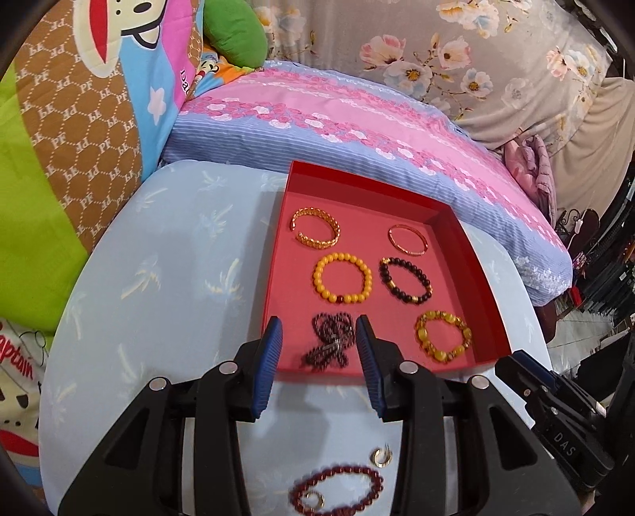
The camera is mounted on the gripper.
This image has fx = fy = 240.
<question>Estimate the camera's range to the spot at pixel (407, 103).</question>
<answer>0.832 meters</answer>
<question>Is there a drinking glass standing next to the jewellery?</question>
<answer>No, there isn't one.</answer>
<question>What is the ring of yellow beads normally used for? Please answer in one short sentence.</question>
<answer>It is worn around the wrist as jewellery.</answer>
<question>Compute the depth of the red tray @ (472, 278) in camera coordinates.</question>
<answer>0.260 meters</answer>
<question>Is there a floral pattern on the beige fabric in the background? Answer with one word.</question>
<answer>Yes</answer>
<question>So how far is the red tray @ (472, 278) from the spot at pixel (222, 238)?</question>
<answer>0.296 meters</answer>
